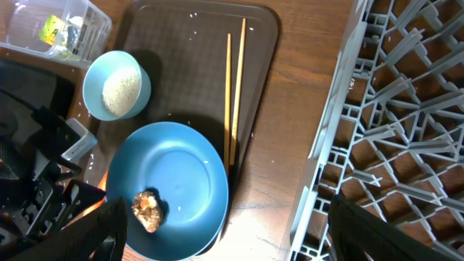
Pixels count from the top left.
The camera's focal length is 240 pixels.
Which side of the light-blue cup do I nudge, left or right, so it ends up farther from the middle of the image? -> Right.
From which side should air be blown at the light-blue cup to move it toward the photo's middle, left or right? -> Left.
